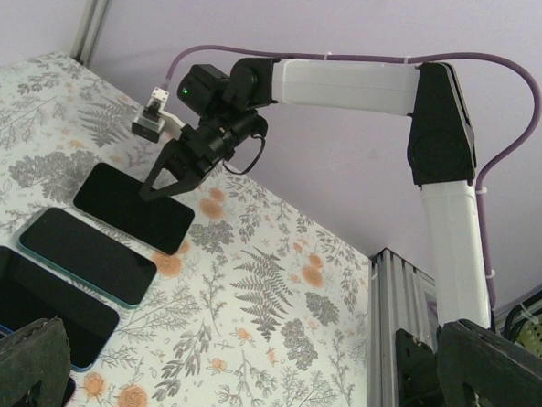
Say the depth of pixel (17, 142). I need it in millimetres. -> 498 millimetres
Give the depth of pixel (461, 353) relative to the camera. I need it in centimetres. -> 9 centimetres
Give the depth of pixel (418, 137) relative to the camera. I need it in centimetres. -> 43 centimetres
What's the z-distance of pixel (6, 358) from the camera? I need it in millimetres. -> 70 millimetres
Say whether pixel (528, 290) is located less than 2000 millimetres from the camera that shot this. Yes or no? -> yes
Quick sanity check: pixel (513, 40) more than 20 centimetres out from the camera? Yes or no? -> yes
